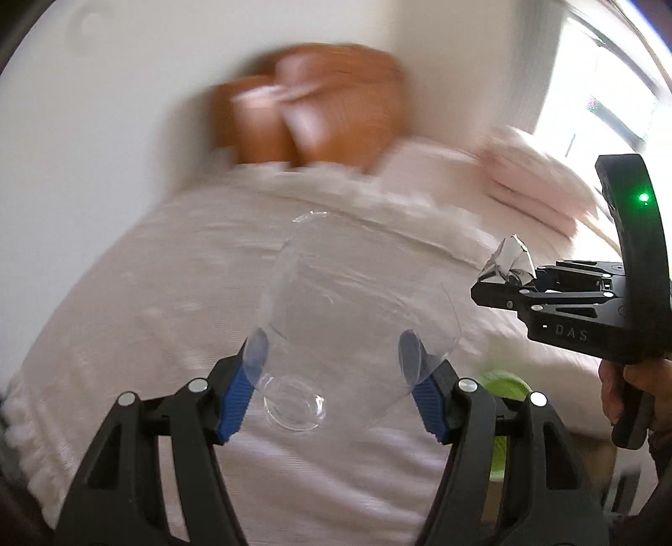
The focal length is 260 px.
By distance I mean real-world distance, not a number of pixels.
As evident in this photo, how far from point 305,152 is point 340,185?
0.798ft

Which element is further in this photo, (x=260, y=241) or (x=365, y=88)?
(x=365, y=88)

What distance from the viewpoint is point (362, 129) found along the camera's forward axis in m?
0.849

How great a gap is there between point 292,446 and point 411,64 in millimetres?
1911

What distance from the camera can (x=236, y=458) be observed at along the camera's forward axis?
0.177 metres

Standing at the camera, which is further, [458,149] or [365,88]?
[458,149]

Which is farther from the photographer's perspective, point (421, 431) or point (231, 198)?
point (231, 198)

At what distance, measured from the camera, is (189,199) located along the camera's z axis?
44.4 cm

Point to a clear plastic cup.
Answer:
(357, 318)

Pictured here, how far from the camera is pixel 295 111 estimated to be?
52.8cm

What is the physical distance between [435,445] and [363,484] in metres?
0.076

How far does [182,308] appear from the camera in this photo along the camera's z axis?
27.7 cm

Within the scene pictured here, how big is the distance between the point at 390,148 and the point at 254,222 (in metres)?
1.162

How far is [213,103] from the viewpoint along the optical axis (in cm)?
42.6

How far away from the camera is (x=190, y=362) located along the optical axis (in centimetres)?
23.4

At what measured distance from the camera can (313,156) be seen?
2.004 ft

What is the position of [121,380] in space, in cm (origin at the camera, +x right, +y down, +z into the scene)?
(-24.4, 12.4, 20.6)

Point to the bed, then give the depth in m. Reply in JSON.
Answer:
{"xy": [167, 261], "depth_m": 0.331}

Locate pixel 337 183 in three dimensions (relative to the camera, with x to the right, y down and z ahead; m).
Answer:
(0.010, -0.150, 0.413)
